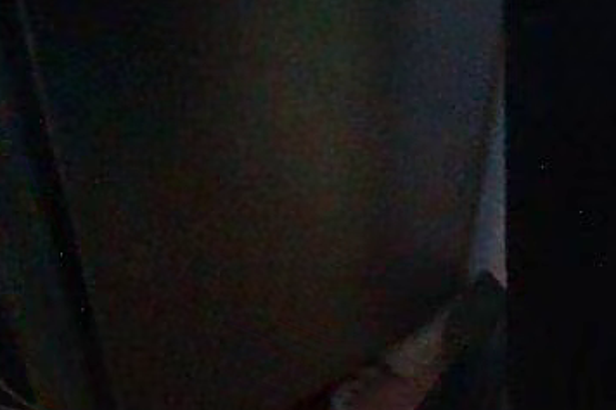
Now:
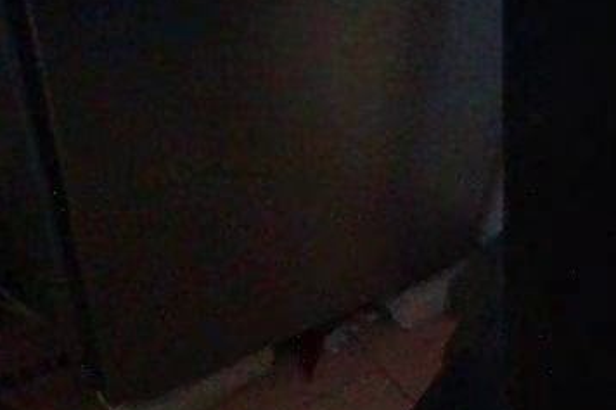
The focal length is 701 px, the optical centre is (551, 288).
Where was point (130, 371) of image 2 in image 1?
out of view
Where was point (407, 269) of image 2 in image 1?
[400, 318]
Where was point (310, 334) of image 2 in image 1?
[314, 397]
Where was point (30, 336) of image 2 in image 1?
out of view
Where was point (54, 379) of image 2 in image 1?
out of view
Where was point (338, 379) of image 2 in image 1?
out of view
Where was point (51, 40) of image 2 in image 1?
[63, 144]
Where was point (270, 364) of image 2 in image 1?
out of view
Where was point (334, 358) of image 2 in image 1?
out of view
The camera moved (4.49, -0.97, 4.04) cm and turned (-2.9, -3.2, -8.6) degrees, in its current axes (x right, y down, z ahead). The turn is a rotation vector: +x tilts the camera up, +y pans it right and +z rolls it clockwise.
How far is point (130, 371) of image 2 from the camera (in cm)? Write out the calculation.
In image 1: out of view, so can't triangulate
Estimated depth ≈ 79.6 cm
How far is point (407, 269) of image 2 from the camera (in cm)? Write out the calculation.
In image 1: (400, 318)
Lens distortion: small
Without the rotation = (400, 318) rotated by (2.9, 3.2, 8.6) degrees = (440, 263)
Shift in x = 440 - 407 = 33 px
Pixels from centre = 440 - 551 = -111 px
Depth = (focal length × move right - pixels from centre × move ahead) / shift = (701 × 4.49 - (-111) × 4.04) / 33 = (3147.49 - (-448.44)) / 33 = 3595.93 / 33 = 109.0 cm
